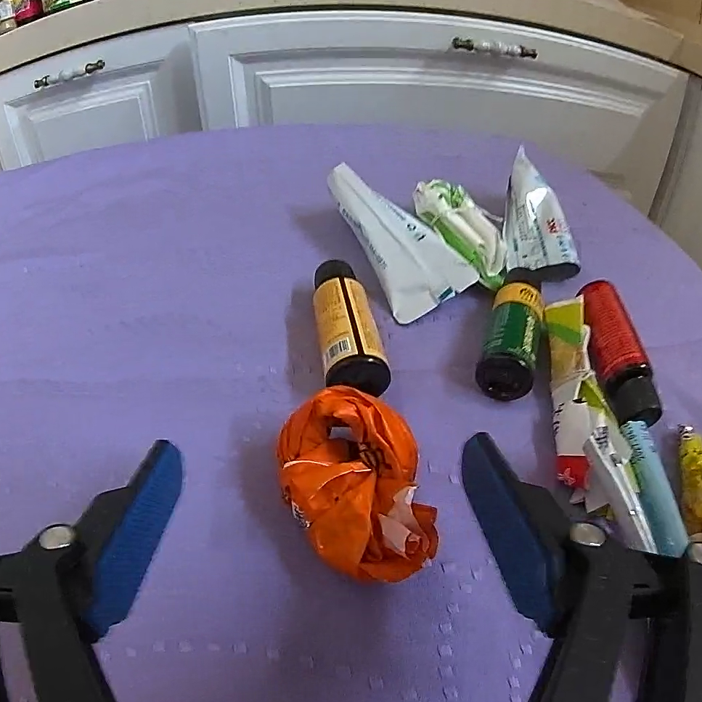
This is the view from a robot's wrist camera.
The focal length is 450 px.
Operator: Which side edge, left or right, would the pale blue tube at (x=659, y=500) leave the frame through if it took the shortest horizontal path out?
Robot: right
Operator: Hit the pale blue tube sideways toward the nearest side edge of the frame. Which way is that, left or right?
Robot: right
